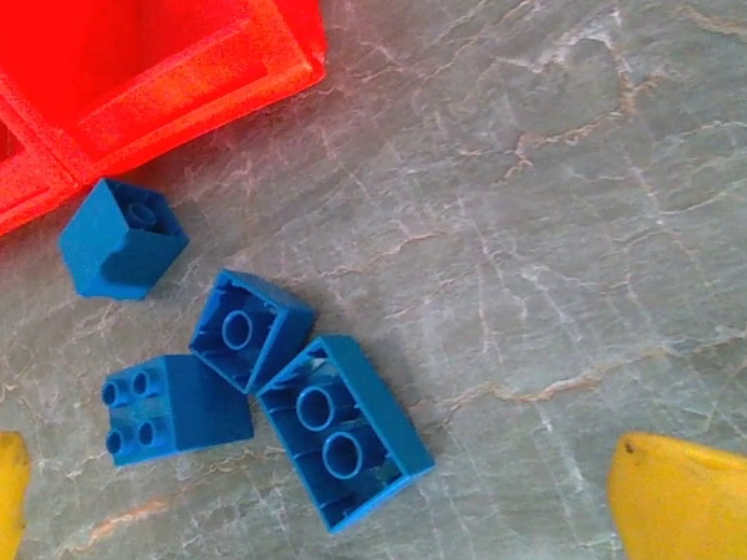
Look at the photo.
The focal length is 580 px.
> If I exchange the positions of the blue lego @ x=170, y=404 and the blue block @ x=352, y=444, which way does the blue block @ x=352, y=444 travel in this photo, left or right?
Left.
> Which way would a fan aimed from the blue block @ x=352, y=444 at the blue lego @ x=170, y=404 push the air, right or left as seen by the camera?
Left.
